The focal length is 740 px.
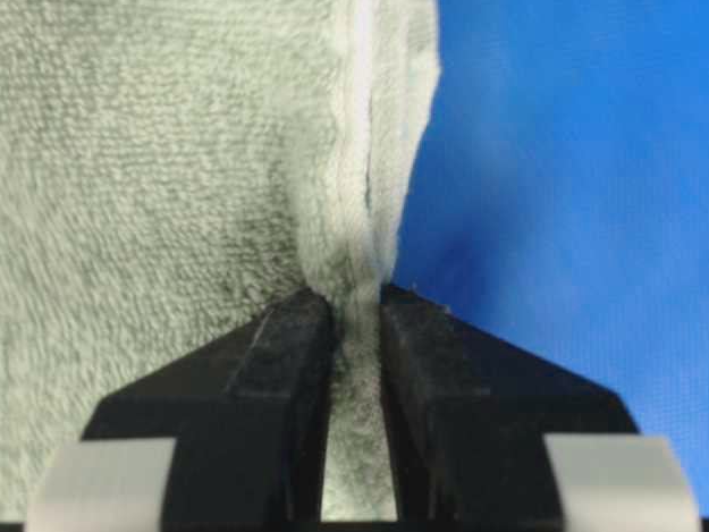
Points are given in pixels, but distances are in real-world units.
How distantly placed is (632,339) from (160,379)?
111 mm

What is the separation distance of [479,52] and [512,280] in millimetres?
49

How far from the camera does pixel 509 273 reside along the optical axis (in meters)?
0.162

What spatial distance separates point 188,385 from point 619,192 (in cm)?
10.6

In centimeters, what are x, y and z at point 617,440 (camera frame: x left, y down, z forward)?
(-2.9, 1.9, 8.0)

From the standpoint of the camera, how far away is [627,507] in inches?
3.05

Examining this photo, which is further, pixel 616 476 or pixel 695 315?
pixel 695 315

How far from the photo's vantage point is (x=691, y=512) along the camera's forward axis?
0.255 ft

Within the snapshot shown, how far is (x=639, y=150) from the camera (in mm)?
157

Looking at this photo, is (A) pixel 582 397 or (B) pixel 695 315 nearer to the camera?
(A) pixel 582 397

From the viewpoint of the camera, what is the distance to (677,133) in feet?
0.515

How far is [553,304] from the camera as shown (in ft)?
0.536

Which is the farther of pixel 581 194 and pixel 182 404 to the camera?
pixel 581 194

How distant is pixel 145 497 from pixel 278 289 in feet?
0.269

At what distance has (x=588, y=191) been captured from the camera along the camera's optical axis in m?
0.159

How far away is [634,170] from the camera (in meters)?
0.158

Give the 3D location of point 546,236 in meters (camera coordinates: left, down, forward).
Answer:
(-0.042, -0.006, 0.161)

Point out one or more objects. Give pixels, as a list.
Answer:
- pale hem [357, 167]
